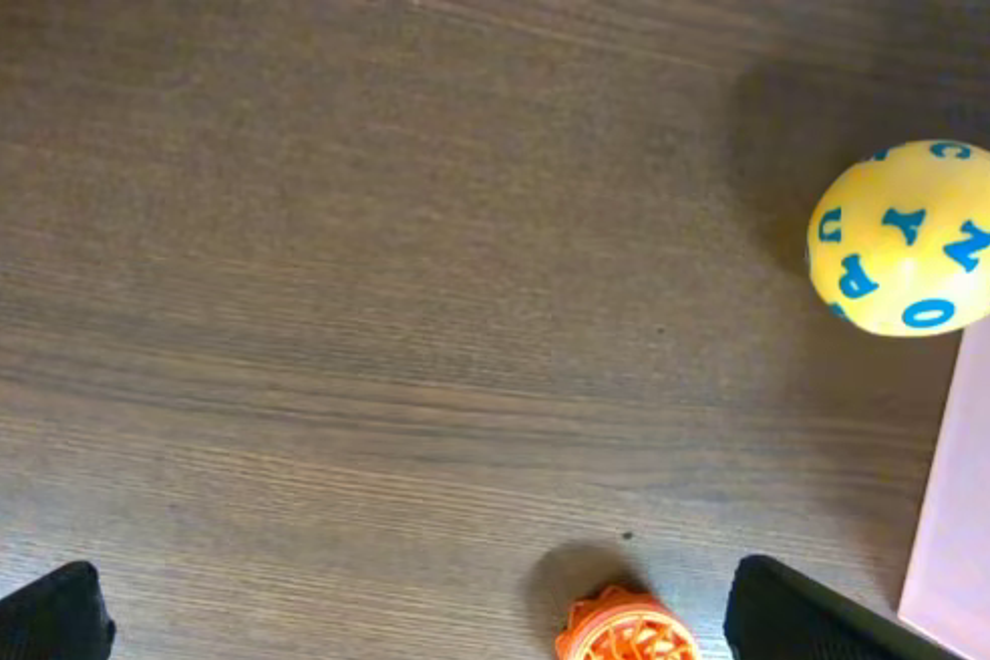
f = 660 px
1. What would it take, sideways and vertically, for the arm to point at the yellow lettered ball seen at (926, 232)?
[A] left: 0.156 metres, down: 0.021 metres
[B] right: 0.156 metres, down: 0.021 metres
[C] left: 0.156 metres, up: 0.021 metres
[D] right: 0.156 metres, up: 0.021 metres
[D]
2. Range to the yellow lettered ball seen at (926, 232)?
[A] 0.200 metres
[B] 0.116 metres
[A]
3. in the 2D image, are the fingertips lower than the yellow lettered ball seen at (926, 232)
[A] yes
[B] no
[A]
